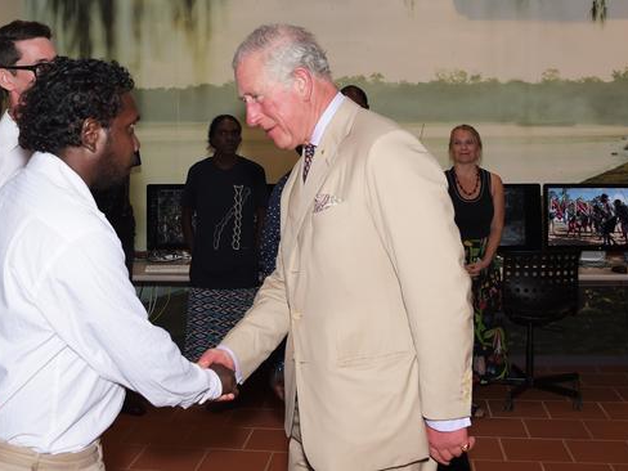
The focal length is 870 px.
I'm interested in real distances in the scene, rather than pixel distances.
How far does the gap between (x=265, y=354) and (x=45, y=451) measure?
0.89m

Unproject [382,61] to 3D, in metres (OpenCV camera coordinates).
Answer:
(0.49, -1.26, 6.30)

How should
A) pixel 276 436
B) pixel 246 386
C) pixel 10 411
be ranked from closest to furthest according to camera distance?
pixel 10 411 < pixel 276 436 < pixel 246 386

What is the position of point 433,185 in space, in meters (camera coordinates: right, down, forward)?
(0.27, -0.11, 1.99)

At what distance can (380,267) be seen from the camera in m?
2.05

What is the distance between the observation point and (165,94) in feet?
21.1

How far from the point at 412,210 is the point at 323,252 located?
9.7 inches

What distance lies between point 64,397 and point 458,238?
94 cm

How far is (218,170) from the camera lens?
16.9 ft

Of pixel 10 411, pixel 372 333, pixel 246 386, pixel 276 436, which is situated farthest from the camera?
pixel 246 386

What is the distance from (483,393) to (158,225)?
2456 millimetres

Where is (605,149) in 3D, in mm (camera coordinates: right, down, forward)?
(2066, -607, 6275)

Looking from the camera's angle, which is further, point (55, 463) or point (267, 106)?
point (267, 106)

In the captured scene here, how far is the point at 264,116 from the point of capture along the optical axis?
225cm

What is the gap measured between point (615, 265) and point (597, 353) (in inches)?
41.1

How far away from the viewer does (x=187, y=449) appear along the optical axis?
4.55m

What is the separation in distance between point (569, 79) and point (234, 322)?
10.0 feet

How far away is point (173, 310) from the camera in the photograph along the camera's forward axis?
671 cm

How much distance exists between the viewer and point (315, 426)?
215cm

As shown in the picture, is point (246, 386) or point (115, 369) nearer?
point (115, 369)

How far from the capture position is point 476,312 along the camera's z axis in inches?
210

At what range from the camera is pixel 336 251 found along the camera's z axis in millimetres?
2054

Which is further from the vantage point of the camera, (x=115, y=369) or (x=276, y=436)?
(x=276, y=436)
